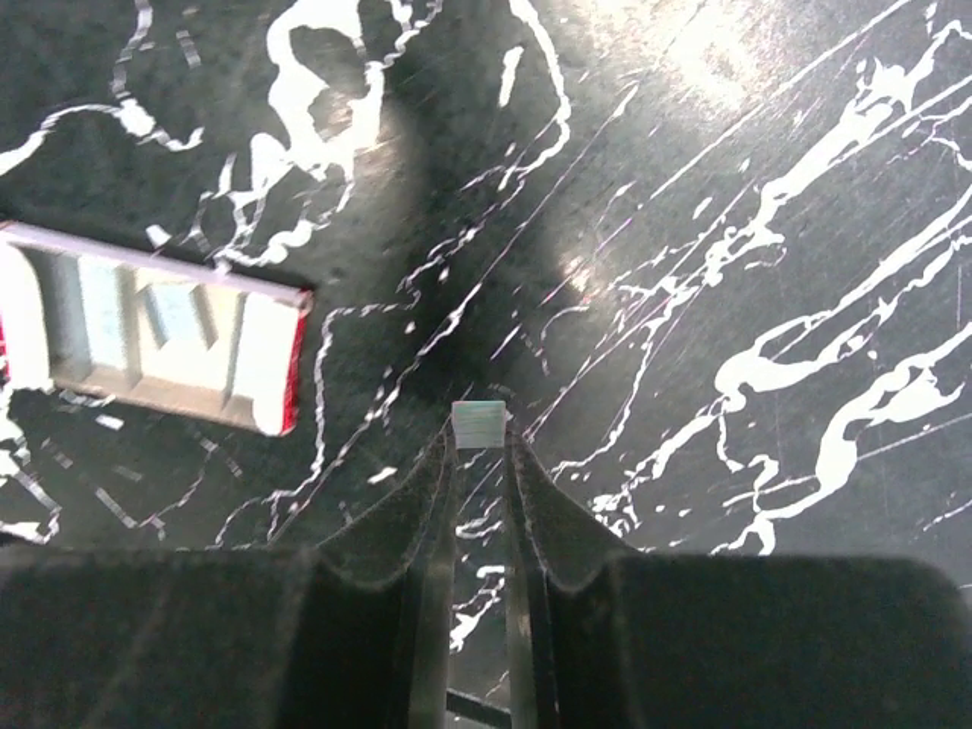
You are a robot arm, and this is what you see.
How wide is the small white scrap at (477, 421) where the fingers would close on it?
That'd be about 1.4 centimetres.
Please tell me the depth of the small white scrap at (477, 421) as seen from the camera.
I'd estimate 15.8 centimetres.
